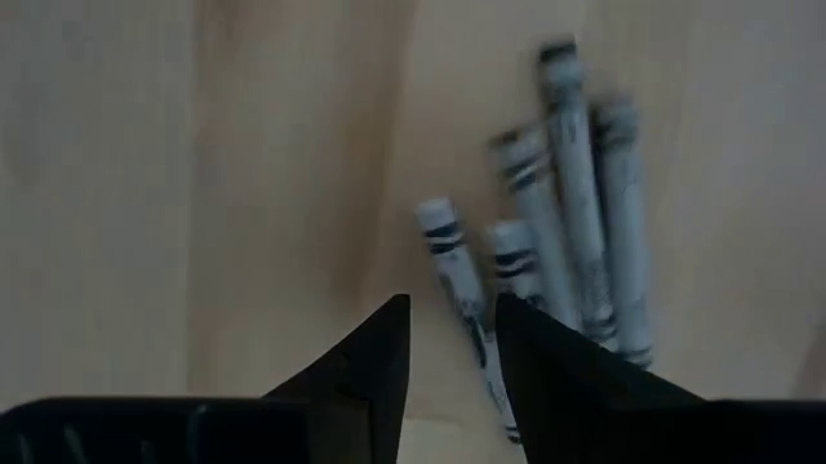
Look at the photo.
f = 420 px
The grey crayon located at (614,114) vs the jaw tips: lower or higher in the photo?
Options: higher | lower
higher
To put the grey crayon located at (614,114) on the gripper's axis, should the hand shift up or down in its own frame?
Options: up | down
up
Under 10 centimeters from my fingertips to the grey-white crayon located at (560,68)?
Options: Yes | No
Yes
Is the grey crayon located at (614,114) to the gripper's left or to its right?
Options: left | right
right
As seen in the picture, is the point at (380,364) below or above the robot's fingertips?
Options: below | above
below
